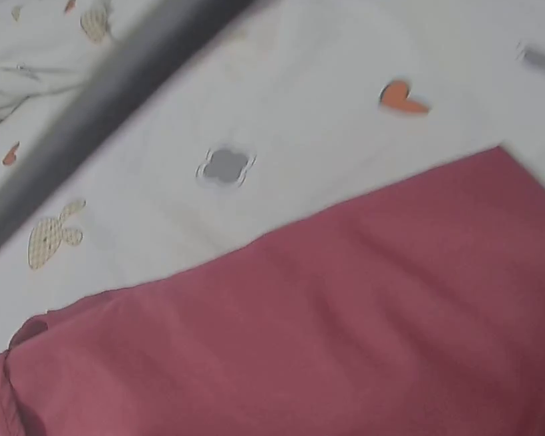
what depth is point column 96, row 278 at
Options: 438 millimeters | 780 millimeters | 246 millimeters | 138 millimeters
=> 246 millimeters
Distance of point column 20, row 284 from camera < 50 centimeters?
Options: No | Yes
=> Yes
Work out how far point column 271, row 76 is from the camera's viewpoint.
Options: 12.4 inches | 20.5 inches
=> 12.4 inches
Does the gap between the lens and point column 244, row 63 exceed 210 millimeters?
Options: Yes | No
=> Yes
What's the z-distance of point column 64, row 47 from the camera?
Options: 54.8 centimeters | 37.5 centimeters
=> 37.5 centimeters
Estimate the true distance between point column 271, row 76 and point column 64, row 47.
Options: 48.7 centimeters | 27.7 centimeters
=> 27.7 centimeters
